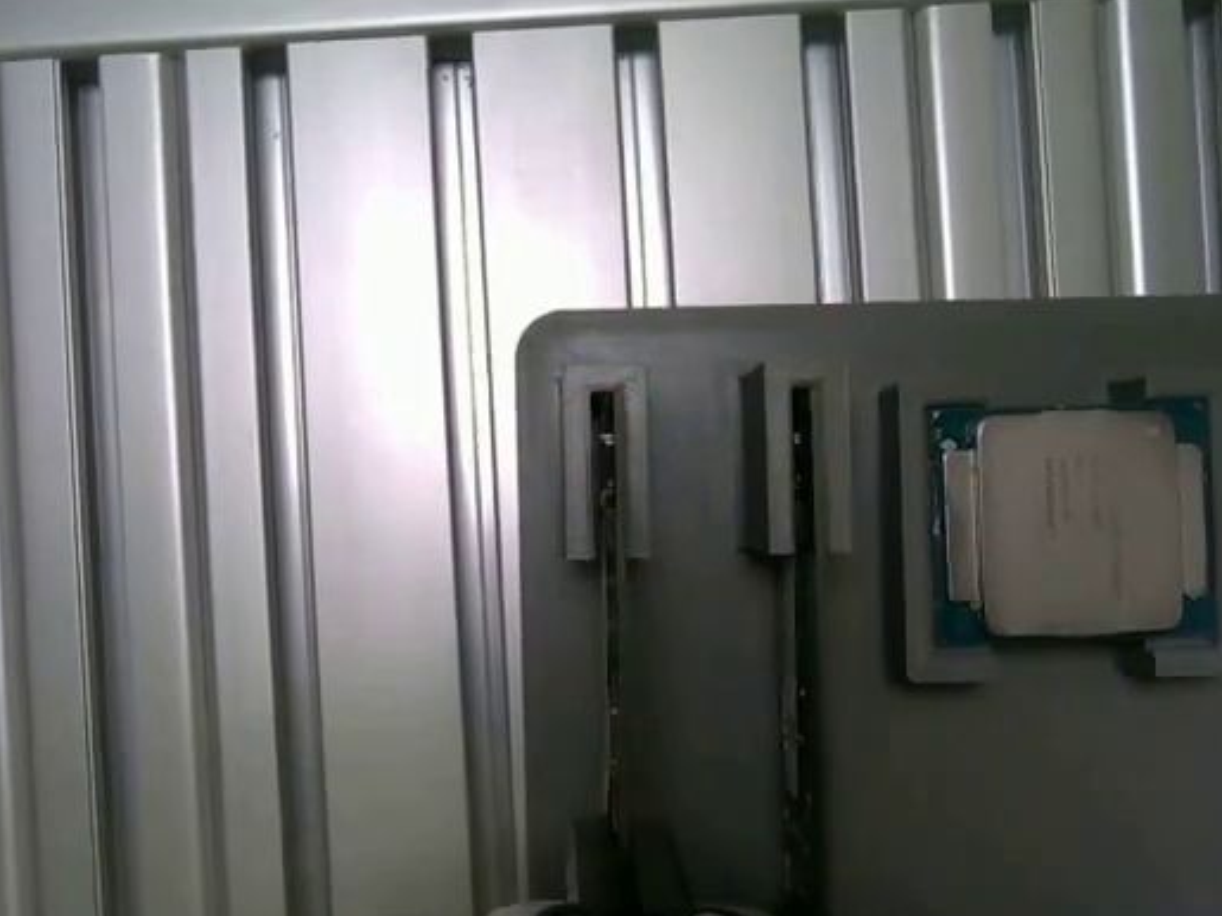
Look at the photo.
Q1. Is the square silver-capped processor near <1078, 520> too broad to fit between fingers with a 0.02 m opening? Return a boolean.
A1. True

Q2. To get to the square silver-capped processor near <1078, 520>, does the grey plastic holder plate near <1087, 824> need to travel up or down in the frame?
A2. up

